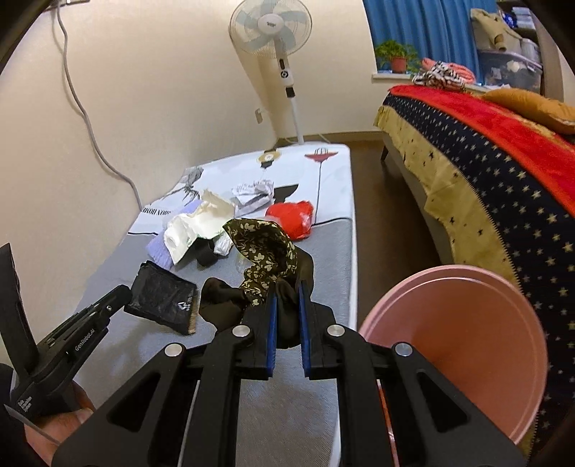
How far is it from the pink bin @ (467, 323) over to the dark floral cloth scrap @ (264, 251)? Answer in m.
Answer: 0.303 metres
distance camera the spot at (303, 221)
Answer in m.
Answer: 0.292 metres
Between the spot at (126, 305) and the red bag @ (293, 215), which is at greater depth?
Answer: the red bag @ (293, 215)
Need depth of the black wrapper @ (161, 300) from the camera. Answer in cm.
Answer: 20.6 centimetres
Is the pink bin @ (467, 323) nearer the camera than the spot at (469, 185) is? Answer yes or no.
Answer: yes
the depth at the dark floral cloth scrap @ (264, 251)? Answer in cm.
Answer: 11.8 centimetres
